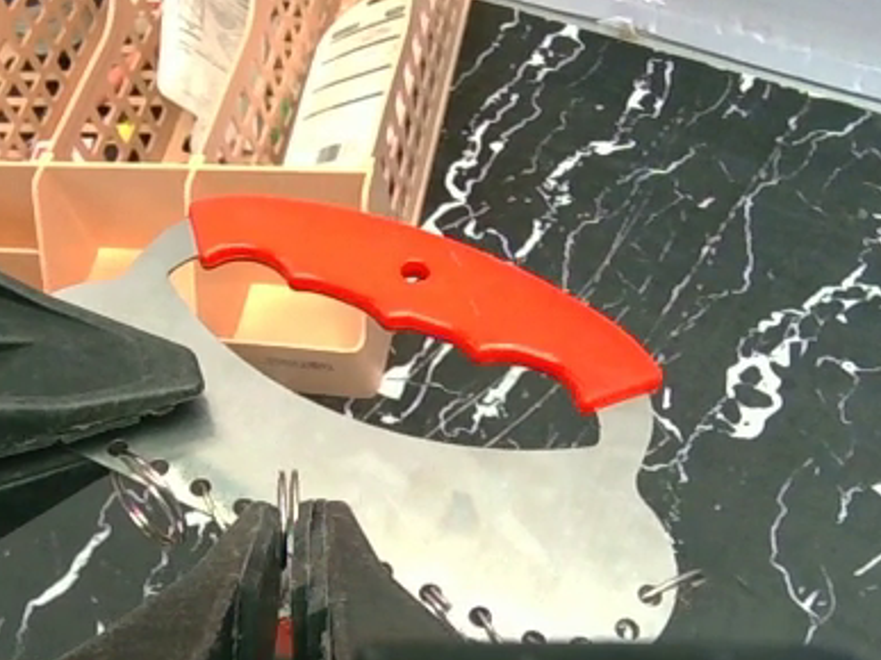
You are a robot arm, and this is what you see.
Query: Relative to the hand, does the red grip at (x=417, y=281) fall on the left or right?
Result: right
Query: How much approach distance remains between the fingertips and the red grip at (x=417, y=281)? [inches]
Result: 2.9
